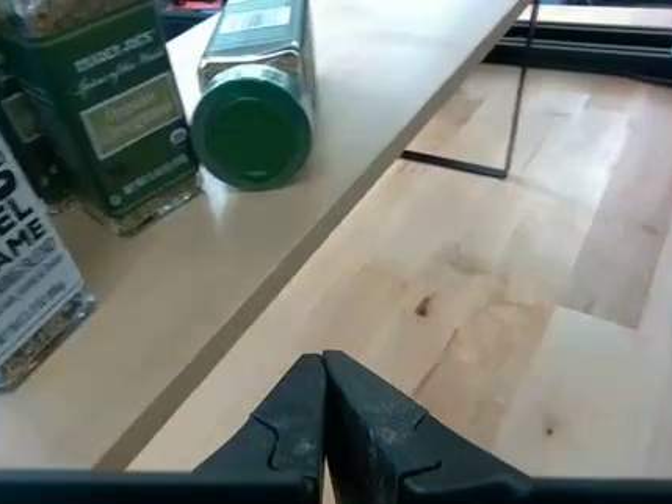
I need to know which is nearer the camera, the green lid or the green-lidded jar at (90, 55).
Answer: the green-lidded jar
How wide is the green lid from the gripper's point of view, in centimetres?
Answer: ~4.2 cm
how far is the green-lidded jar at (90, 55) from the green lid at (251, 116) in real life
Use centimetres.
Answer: ~5.5 cm
